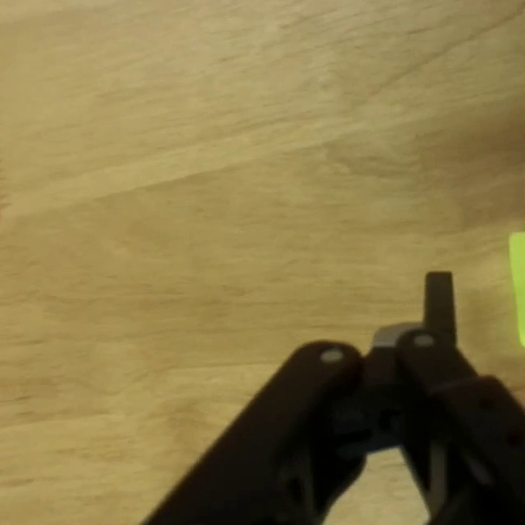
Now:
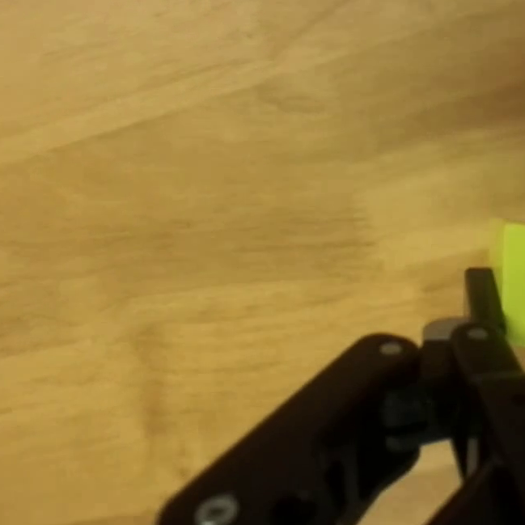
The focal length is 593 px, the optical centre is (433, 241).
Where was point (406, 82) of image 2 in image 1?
[500, 149]
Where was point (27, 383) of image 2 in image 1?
[50, 451]
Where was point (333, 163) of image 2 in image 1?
[409, 235]
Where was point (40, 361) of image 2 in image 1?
[67, 429]
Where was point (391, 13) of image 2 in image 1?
[488, 71]
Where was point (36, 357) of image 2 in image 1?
[63, 425]
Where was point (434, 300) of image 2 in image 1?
hidden
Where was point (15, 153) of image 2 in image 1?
[59, 201]
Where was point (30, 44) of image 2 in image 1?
[84, 86]
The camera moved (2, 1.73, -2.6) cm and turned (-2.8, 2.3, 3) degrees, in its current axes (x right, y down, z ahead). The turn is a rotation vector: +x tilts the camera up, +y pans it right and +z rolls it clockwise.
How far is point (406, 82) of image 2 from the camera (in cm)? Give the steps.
Match in image 1: (500, 149)
Lens distortion: small
With the camera's turn undone = (500, 149) rotated by (2.8, -2.3, -3) degrees = (471, 117)
Disparity in x = 471 - 406 = 65 px
Pixels from centre = 471 - 433 = 38 px
Depth = (focal length * move right - pixels from centre * move ahead) / disparity = (593 * 2 - 38 * (-2.6)) / 65 = (1186 - (-98.8)) / 65 = 1284.8 / 65 = 19.8 cm
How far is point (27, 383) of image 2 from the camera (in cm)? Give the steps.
Match in image 1: (50, 451)
Lens distortion: small
With the camera's turn undone = (50, 451) rotated by (2.8, -2.3, -3) degrees = (33, 444)
Disparity in y = 444 - 383 = 61 px
Pixels from centre = 444 - 241 = 203 px
Depth = (focal length * move down - pixels from centre * move ahead) / disparity = (593 * 1.73 - 203 * (-2.6)) / 61 = (1025.89 - (-527.8)) / 61 = 1553.69 / 61 = 25.5 cm
